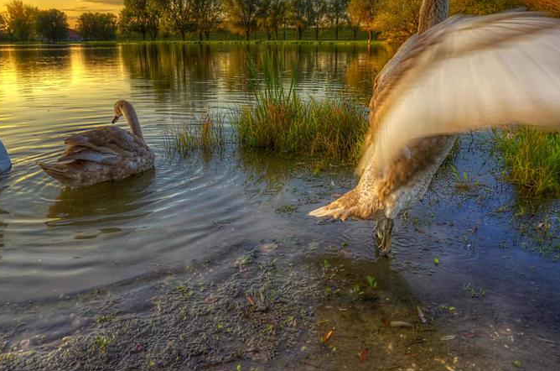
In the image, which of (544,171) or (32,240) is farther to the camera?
(544,171)

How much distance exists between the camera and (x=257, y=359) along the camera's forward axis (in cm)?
300

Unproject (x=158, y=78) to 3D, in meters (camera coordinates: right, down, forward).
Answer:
(-6.98, -6.27, 21.49)

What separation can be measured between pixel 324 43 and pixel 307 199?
7307 centimetres

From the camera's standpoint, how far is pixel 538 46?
57.9 inches

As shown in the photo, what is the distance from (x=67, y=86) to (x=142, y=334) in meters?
18.3

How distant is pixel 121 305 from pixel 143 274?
1.81ft

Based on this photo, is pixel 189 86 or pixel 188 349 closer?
pixel 188 349

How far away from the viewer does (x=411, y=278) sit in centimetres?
394

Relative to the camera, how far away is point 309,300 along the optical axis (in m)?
3.65

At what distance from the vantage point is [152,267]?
4.33 metres

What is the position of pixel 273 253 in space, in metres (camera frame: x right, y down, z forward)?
(-0.08, 0.68, 4.46)

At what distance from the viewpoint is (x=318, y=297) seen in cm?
370

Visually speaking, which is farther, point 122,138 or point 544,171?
point 122,138

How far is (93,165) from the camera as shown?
21.4 ft

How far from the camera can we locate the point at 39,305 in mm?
3708

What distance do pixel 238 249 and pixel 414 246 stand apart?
1935 mm

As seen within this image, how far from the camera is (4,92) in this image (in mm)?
16319

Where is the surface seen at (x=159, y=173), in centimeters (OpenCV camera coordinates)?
(-228, -32, 740)

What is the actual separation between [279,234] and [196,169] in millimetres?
3177

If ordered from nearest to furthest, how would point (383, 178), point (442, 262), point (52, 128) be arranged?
point (383, 178) < point (442, 262) < point (52, 128)

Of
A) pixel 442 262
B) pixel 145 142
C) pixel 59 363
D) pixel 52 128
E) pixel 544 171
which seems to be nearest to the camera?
pixel 59 363

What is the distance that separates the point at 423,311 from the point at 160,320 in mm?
2163
